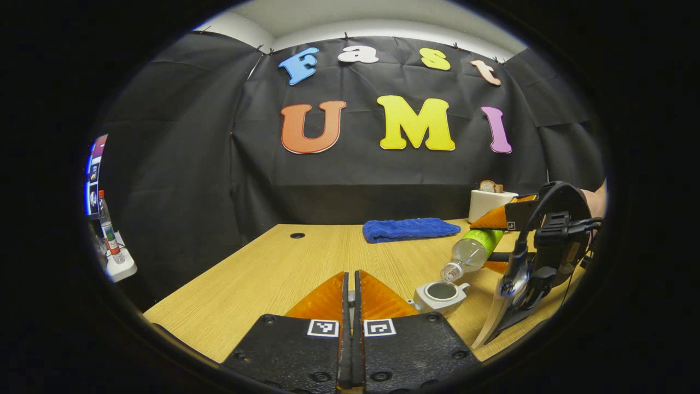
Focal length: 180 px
Depth reading at the folded blue cloth located at (410, 229)?
a) 52.1 cm b) 80.5 cm
Answer: a)
What margin of depth does the table located at (262, 273) have over the teapot located at (440, 295)?
a) 6.6 cm b) 14.2 cm c) 1.4 cm d) 3.1 cm
Answer: b)
I want the one farther from the camera, the white toaster located at (489, 203) or the spot at pixel (302, 296).
a) the white toaster located at (489, 203) b) the spot at pixel (302, 296)
Answer: a)
Compute the norm of the vector from the teapot located at (440, 295) to the table located at (262, 273).
a) 19.8 cm b) 32.8 cm
Answer: b)
I want to know how far the spot at pixel (355, 226) is from the camera.
a) 102.5 cm b) 67.2 cm
Answer: b)
I want to know how far the spot at pixel (335, 102) is from the camera.
a) 250.4 cm b) 66.0 cm c) 128.6 cm
Answer: b)
From the camera, how far is the spot at pixel (469, 196)?
a) 64.1 cm b) 37.8 cm
Answer: a)
is the camera less than 40 cm away from the spot at pixel (289, 177)
a) No b) Yes
Answer: a)
